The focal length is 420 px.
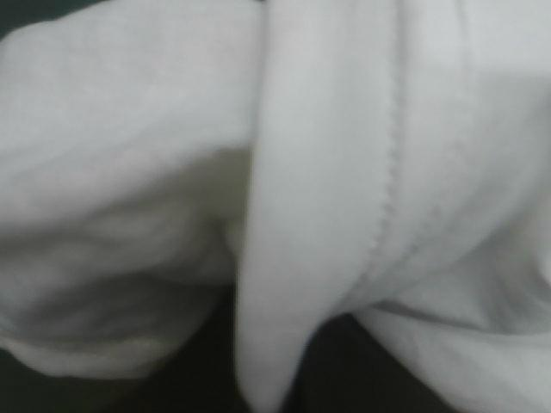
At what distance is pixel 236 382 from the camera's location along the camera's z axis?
66 mm

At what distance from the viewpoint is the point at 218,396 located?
62mm

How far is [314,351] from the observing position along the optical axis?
2.97 inches

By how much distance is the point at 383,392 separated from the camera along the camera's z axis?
63 millimetres

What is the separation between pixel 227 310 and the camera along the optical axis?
3.58 inches

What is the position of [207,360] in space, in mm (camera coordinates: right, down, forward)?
(-11, 30, 73)

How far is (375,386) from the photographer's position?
0.212 feet

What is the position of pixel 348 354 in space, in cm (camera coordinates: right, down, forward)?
(1.3, 3.0, 7.5)

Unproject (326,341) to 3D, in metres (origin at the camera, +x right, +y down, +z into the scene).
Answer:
(0.010, 0.029, 0.079)

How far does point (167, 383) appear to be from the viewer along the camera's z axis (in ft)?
0.216

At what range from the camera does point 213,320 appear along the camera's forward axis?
0.087 m

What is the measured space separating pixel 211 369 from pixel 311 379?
0.016 meters

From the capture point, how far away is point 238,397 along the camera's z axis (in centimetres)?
6.2
